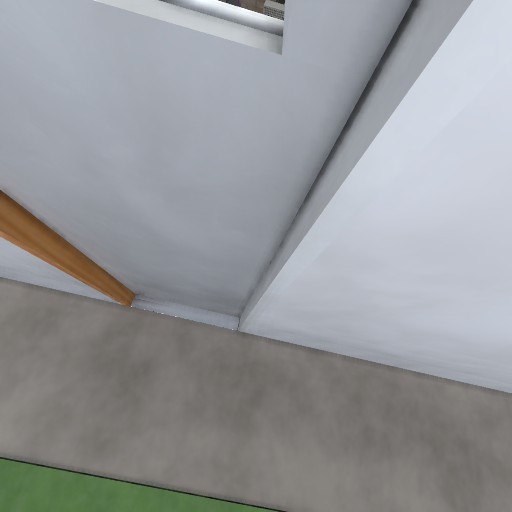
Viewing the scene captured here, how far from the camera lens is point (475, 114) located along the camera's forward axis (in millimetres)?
191

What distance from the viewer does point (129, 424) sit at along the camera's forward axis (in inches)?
59.81

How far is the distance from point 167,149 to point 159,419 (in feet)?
5.70

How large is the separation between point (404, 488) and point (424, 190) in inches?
87.86

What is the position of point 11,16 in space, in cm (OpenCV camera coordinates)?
(-28.5, -27.9, 28.2)

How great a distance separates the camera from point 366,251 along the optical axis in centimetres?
41.1

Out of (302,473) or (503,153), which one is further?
(302,473)

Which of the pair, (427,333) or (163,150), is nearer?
(163,150)

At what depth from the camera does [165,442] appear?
151.0cm

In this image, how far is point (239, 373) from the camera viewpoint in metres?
1.72

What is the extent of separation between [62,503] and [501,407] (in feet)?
9.98

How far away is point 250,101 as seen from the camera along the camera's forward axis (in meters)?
0.32

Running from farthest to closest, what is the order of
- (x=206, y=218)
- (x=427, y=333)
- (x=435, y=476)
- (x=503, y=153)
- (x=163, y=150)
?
1. (x=435, y=476)
2. (x=427, y=333)
3. (x=206, y=218)
4. (x=163, y=150)
5. (x=503, y=153)

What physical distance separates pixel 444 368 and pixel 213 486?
1566 mm

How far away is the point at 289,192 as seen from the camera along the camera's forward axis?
1.508 feet

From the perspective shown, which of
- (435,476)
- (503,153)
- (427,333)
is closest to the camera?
(503,153)

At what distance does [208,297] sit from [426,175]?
1307 mm

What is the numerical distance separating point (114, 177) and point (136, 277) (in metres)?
0.93

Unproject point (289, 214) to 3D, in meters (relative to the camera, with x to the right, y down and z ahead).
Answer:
(0.073, -0.090, 0.523)

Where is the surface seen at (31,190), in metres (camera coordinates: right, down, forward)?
(-0.614, -0.179, 0.660)

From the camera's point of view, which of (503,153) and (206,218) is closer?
(503,153)

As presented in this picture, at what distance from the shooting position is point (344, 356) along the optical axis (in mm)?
1869

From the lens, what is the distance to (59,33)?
288 millimetres
